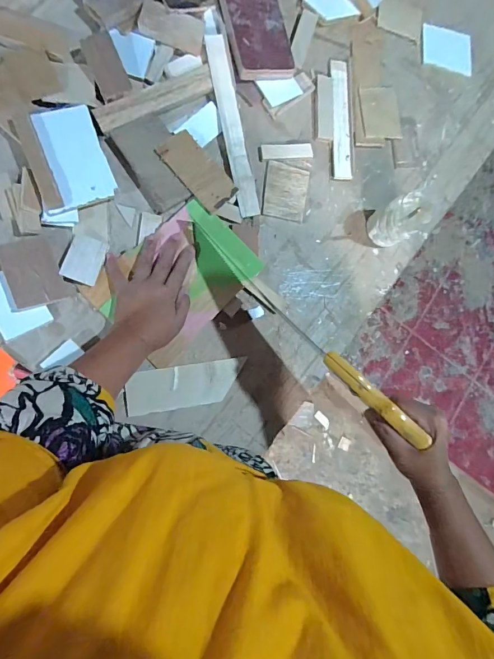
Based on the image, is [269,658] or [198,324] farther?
[198,324]

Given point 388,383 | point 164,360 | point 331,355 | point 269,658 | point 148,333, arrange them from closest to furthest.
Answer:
1. point 269,658
2. point 331,355
3. point 148,333
4. point 164,360
5. point 388,383

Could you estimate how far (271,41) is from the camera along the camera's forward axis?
0.548 m

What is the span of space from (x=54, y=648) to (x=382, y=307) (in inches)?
49.36

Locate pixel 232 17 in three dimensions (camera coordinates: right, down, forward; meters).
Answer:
(-0.022, -0.471, 0.541)

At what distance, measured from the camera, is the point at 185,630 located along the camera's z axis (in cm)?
15.6

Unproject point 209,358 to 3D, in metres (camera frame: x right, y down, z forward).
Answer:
(-0.057, 0.043, 0.538)

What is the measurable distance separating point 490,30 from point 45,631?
103.0 cm

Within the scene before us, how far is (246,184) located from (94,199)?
0.727ft

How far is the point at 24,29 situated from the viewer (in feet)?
1.614

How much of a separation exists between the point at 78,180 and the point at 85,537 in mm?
455

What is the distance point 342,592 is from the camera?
0.672 feet

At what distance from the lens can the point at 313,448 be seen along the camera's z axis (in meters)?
1.285

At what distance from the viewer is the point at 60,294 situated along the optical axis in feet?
1.604

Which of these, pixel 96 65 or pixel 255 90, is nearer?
pixel 96 65

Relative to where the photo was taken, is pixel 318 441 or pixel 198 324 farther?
pixel 318 441

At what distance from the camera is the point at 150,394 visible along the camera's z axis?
51.1 cm

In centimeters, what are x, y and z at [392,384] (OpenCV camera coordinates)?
(50.2, 19.0, 123.3)

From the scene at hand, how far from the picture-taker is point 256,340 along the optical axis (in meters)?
0.555

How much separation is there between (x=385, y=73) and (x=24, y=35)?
561 mm

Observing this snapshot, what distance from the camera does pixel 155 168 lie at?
514 mm

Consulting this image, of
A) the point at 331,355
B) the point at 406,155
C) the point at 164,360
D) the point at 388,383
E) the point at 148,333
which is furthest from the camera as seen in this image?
the point at 388,383

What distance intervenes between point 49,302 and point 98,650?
43.3 centimetres
